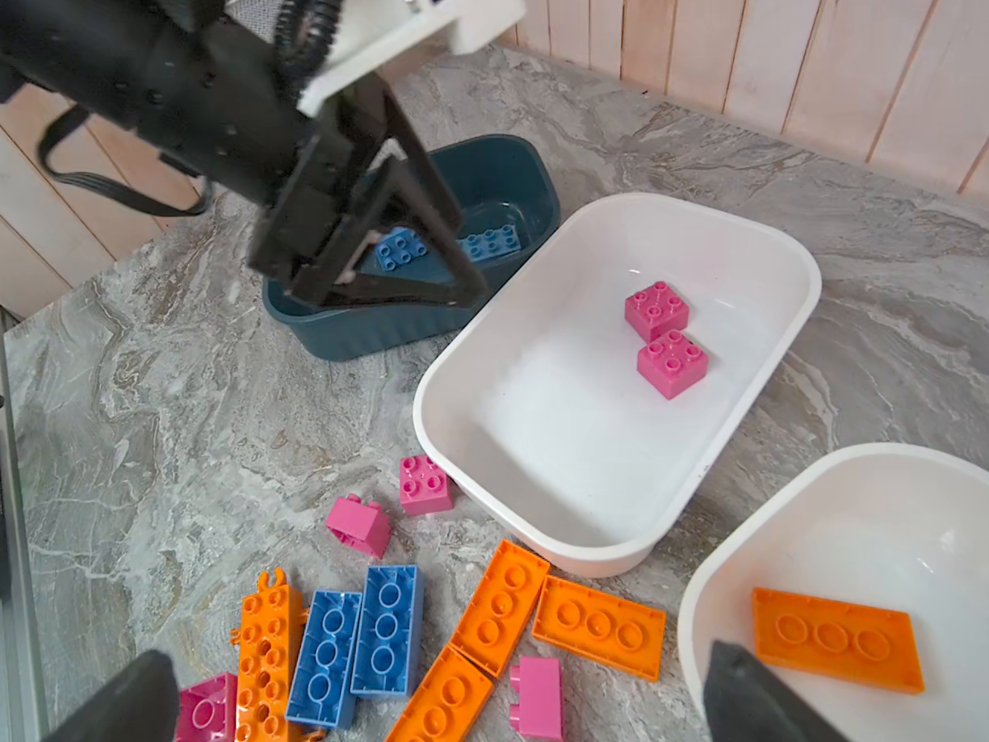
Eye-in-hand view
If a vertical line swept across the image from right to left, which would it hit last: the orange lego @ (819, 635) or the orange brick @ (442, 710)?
the orange brick
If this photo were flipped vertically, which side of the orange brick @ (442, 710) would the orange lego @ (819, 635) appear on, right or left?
right
